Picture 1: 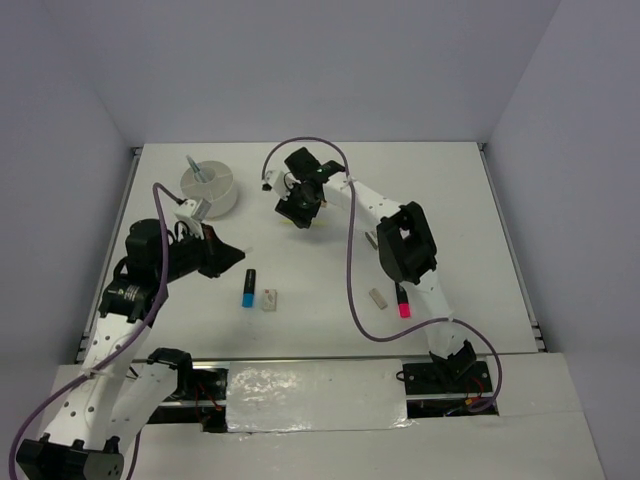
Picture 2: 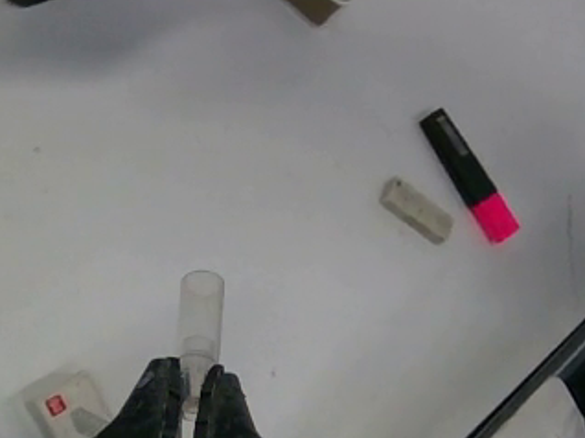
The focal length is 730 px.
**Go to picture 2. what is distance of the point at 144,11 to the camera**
It's 0.442 m away.

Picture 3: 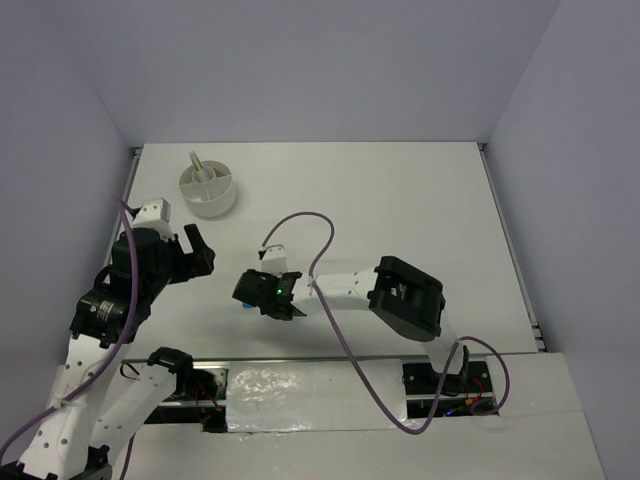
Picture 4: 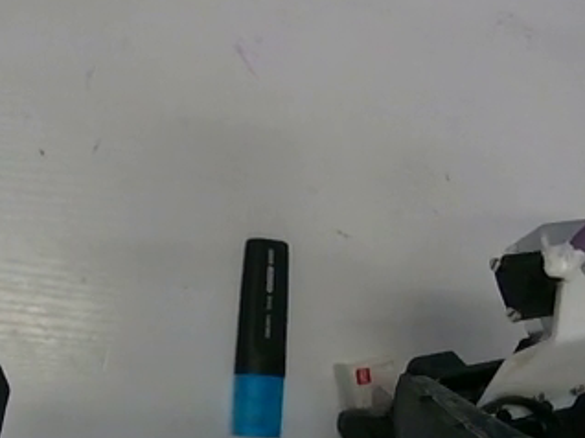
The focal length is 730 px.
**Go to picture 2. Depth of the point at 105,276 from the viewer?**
The camera is 0.373 m from the point at 105,276.

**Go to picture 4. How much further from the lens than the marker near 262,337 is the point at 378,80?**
0.069 m more distance.

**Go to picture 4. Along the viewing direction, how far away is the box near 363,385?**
Approximately 0.396 m.

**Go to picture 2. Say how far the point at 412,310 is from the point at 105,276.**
My estimate is 0.211 m.

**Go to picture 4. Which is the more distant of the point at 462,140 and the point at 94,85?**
The point at 462,140 is further away.

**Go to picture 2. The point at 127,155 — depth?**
Depth: 0.403 m.

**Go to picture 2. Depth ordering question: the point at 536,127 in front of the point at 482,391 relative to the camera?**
nope

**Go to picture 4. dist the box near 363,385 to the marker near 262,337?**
About 0.067 m, straight-line.

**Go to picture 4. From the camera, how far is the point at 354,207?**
Depth: 0.420 m.

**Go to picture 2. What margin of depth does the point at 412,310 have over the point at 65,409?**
Looks like 0.159 m.

